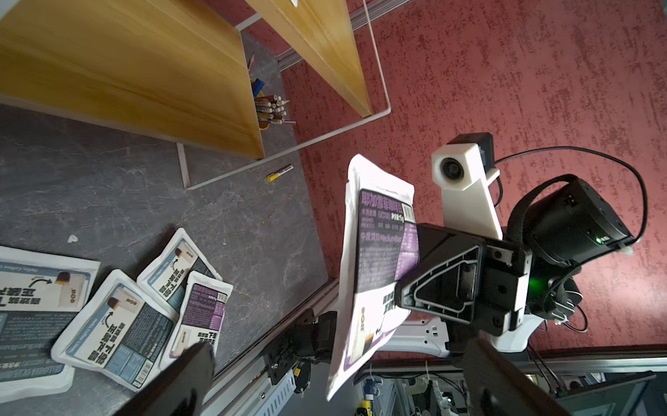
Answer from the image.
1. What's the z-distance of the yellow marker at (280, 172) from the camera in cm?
71.2 cm.
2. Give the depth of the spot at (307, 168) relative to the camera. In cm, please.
92.2 cm.
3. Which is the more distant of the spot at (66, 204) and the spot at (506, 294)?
The spot at (66, 204).
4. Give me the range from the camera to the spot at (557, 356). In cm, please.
67.0 cm.
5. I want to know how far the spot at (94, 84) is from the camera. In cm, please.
21.3 cm.
